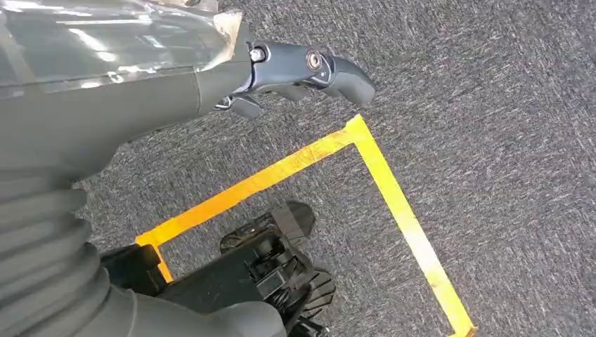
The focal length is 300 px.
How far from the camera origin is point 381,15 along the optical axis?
19.81 inches

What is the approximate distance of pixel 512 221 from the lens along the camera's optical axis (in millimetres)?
501

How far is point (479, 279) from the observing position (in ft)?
1.653

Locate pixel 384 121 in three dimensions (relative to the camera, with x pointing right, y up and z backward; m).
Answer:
(0.137, 0.083, -0.507)

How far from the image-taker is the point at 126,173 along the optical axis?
533 millimetres

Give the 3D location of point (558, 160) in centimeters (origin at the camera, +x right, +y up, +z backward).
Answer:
(42.6, 1.6, -49.6)

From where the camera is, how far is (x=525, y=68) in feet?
1.627

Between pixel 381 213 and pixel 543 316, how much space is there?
322 millimetres

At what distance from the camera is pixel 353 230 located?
0.517 metres

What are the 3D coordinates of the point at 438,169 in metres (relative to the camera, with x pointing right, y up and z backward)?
(0.227, 0.001, -0.505)

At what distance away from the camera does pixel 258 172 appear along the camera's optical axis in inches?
20.65

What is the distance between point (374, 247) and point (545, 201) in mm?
294

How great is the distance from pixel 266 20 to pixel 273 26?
0.049 feet

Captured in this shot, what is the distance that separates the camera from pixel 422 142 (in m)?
0.505

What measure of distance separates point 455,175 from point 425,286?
19.5 centimetres

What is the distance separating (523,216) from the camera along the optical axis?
1.641ft

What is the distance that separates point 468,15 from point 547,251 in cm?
41.7

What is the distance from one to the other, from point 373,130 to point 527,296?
0.382 meters
